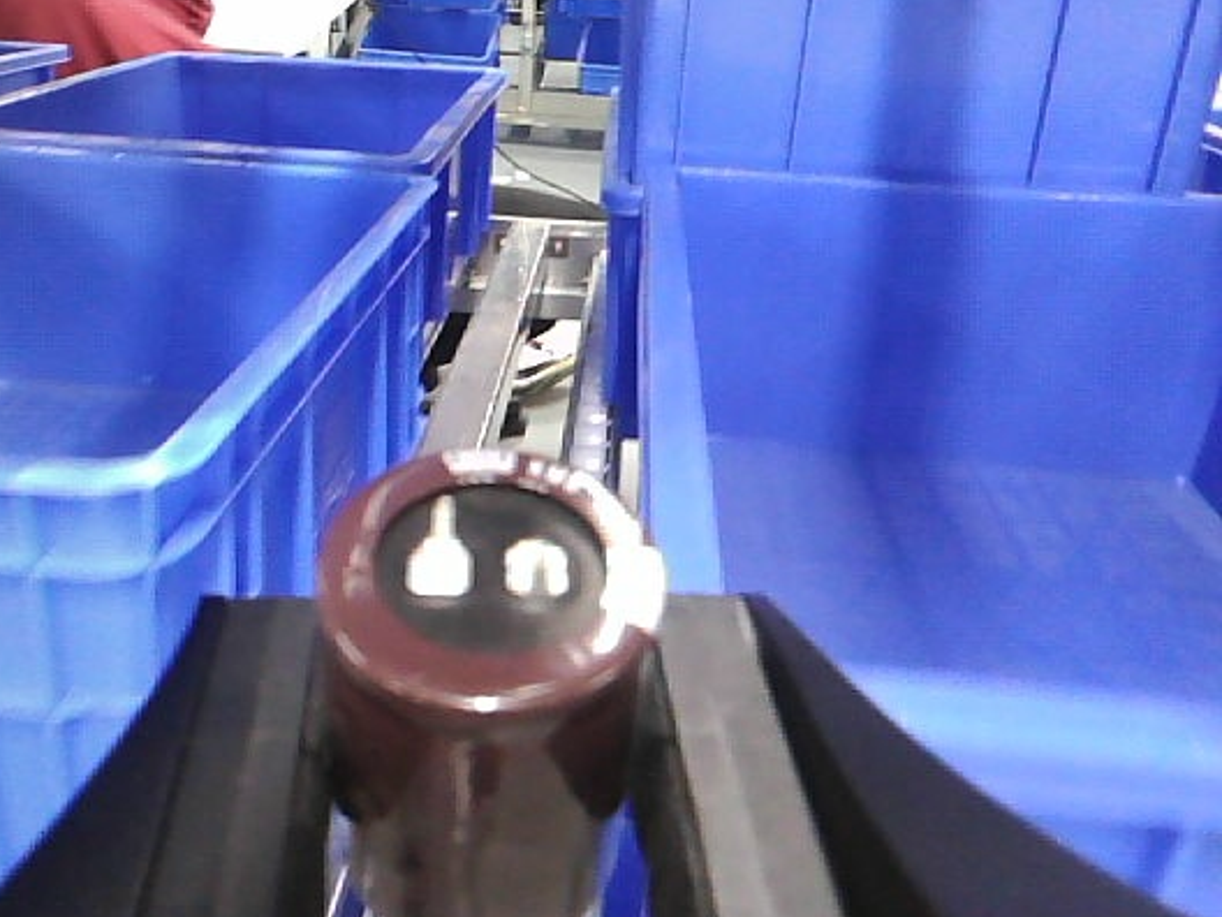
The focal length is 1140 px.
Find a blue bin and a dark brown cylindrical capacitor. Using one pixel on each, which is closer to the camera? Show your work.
Blue bin: pixel (68, 394), depth ≈ 72.7 cm
Dark brown cylindrical capacitor: pixel (494, 591), depth ≈ 9.8 cm
Comparison: 9.8 < 72.7
Answer: dark brown cylindrical capacitor
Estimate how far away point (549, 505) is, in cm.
10.5
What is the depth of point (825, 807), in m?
0.084
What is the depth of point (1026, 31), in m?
0.619
